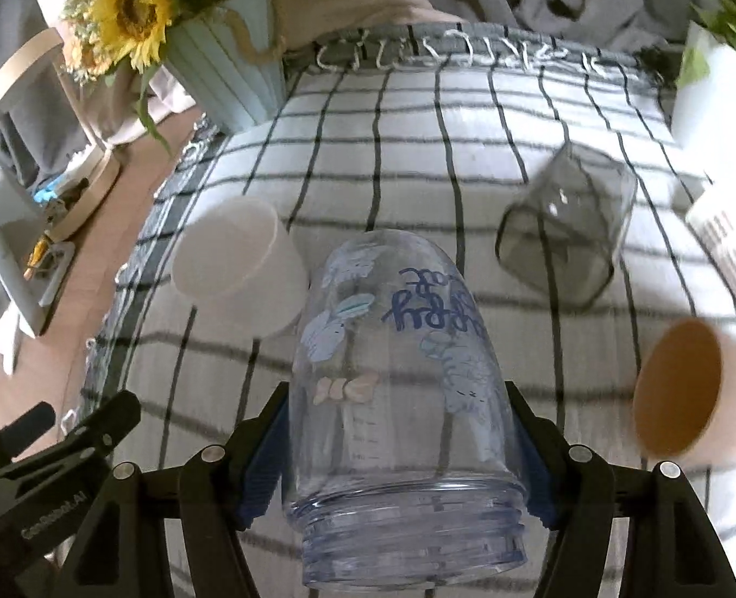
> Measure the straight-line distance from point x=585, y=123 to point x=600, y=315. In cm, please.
Just about 22.2 centimeters.
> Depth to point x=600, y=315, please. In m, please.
Looks like 0.168 meters.
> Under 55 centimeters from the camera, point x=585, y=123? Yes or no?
yes
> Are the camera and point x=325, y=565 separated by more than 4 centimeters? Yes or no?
yes
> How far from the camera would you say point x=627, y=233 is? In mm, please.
Maybe 189 millimeters.
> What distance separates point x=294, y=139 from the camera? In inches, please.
12.0 inches or so.
